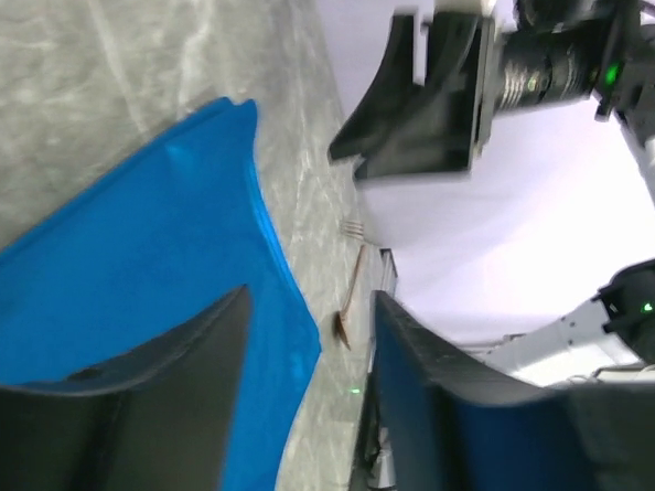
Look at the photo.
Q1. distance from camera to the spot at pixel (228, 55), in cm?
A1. Looks like 32.2 cm.

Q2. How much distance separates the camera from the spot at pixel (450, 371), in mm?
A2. The spot at pixel (450, 371) sits about 79 mm away.

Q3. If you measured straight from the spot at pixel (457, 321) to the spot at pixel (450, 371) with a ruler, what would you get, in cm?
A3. That's roughly 88.6 cm.

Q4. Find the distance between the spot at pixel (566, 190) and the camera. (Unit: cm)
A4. The depth is 66.1 cm.

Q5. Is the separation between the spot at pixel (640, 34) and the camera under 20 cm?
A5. No

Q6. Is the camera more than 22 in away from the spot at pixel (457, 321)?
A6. Yes

